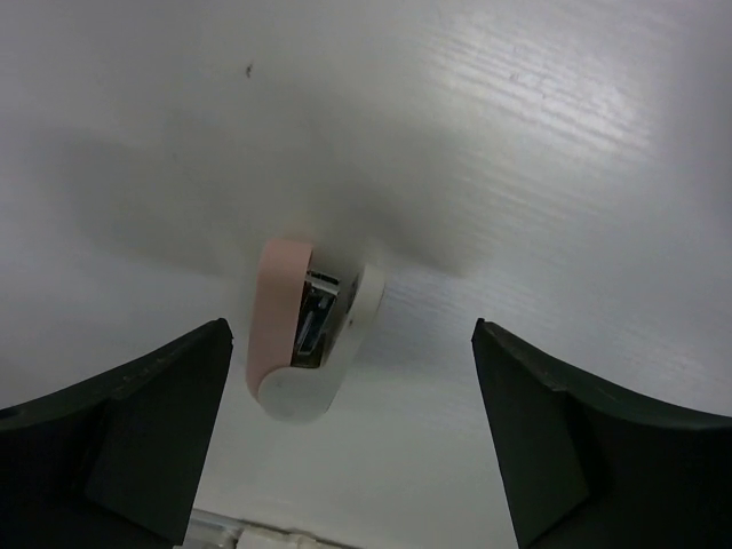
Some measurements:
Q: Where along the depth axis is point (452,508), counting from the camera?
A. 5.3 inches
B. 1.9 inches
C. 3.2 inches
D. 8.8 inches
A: D
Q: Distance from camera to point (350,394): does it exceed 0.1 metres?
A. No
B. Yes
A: B
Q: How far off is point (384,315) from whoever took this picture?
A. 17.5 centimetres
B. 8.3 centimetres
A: A
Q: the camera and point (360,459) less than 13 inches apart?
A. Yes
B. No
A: A
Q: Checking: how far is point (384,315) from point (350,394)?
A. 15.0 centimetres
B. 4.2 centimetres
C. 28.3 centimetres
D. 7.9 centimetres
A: B
